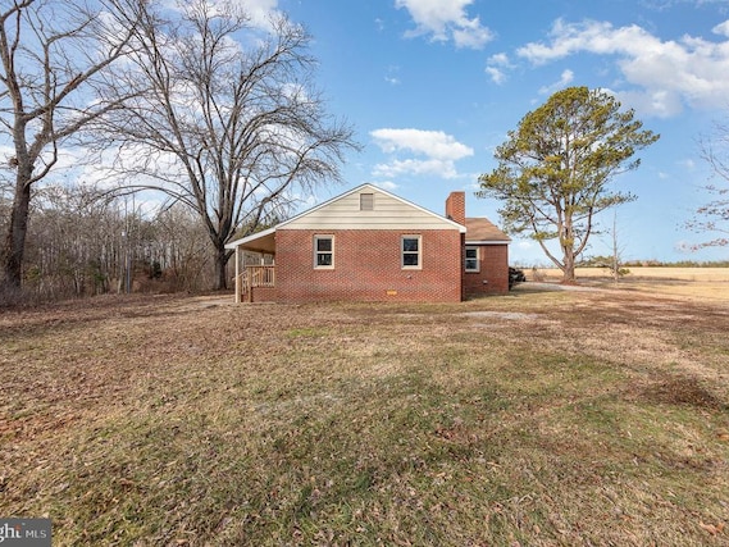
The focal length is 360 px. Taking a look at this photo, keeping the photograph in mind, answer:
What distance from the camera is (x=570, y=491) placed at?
2.27m

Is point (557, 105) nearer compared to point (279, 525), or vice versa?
point (279, 525)

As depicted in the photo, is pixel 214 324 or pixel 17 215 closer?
pixel 214 324

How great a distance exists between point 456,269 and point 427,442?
11.4 m

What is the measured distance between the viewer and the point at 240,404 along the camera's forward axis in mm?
3737

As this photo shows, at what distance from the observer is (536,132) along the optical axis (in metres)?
23.3

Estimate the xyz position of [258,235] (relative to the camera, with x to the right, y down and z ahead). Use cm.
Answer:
(-394, -143, 1360)

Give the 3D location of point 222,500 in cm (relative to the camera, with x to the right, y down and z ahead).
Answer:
(-86, 138, 223)

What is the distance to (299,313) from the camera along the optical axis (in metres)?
10.7

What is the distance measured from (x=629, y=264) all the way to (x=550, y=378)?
61.9 meters

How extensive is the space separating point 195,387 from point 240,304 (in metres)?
9.32

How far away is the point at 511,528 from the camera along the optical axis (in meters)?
1.97

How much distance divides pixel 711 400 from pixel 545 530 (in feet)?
10.7

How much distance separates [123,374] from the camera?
4.76m

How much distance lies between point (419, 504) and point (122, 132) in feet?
66.0

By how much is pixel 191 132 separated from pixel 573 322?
18.4 m

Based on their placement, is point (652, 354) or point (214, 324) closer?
point (652, 354)

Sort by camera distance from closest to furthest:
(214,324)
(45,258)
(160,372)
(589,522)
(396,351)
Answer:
(589,522) < (160,372) < (396,351) < (214,324) < (45,258)

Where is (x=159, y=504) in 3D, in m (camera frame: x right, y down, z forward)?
(-1.22, 1.38, 2.20)

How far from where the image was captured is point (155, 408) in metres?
3.66

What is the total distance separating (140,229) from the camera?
22.6 meters

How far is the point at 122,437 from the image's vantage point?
3051mm

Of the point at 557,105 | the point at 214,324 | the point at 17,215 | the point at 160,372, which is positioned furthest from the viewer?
the point at 557,105
